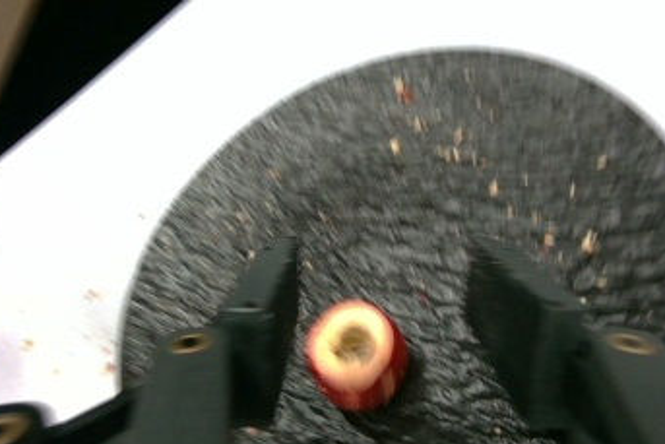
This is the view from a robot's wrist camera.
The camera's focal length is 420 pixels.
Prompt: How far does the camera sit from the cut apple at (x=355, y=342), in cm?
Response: about 12.6 centimetres

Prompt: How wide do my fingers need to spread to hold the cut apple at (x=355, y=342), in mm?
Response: about 31 millimetres

